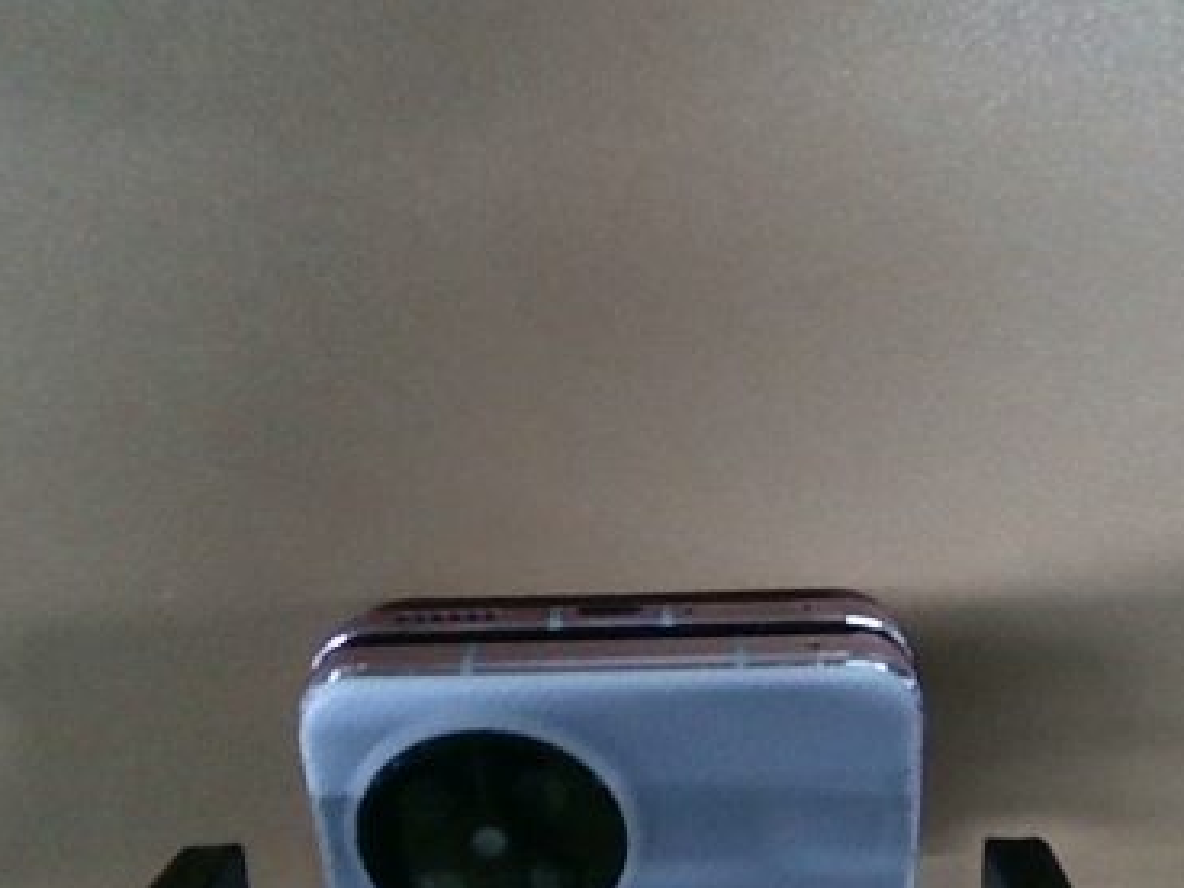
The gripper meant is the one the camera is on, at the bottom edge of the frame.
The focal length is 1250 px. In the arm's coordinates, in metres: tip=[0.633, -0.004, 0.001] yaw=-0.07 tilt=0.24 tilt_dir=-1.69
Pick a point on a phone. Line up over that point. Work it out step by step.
Phone: at (616, 822)
Where the gripper would land: (617, 863)
Gap right in the image ~ 0.001 m
Gap up in the image ~ 0.014 m
Image right, in the arm's axes = (cos(yaw), sin(yaw)) = (cos(-0.07), sin(-0.07)) = (0.998, -0.070)
Image up, in the arm's axes = (-sin(yaw), cos(yaw)) = (0.070, 0.998)
Move = gap right * image right + gap up * image up = 0.001 * (0.998, -0.070) + 0.014 * (0.070, 0.998) = (0.002, 0.014) m
Goal = tip + move = (0.633, -0.004) + (0.002, 0.014) = (0.635, 0.010) m
Length of the move = sqrt(0.002**2 + 0.014**2) = 0.014 m
Lined up to begin with (within 0.02 m)? 0.014 < 0.02, so yes
